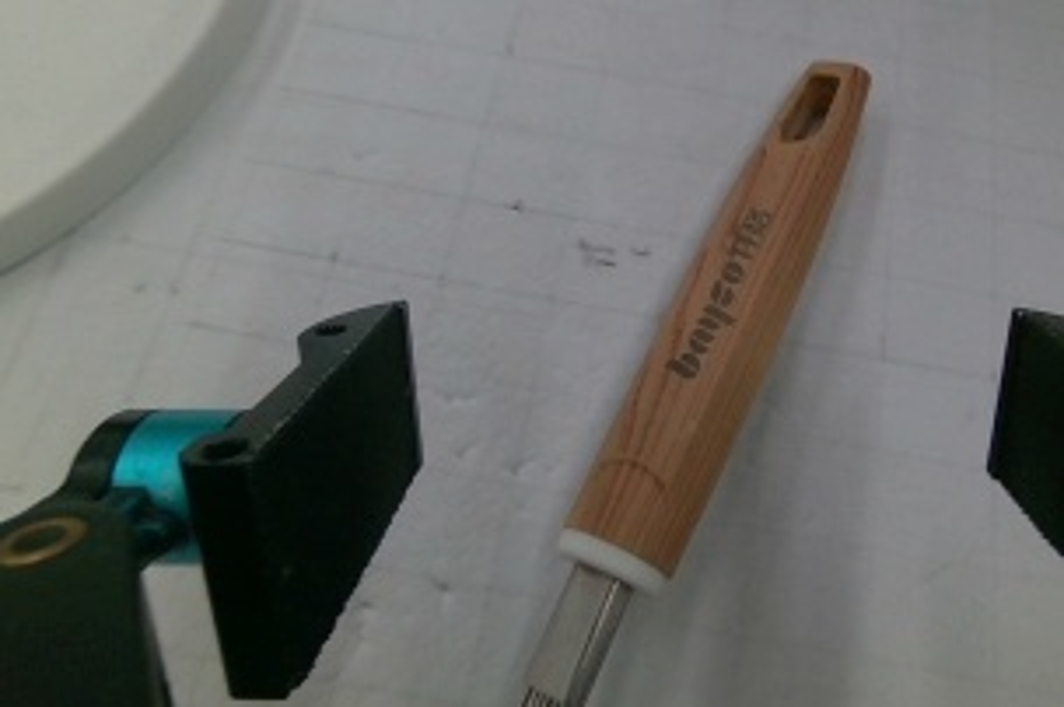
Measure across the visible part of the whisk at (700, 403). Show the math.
Actual size ~ 2.1 cm
Endpoints: (637, 373), (741, 423)
Apparent size = sqrt((741 - 637)**2 + (423 - 373)**2) = 115 px
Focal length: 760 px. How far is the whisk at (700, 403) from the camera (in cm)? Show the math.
Depth = focal length * actual size / apparent size = 760 * 2.1 / 115 = 13.9 cm
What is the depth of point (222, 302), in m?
0.157
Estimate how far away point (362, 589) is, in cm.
14.0
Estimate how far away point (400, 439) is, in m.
0.098
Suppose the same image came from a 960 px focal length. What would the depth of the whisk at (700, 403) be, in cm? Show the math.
Depth = focal length * actual size / apparent size = 960 * 2.1 / 115 = 17.5 cm
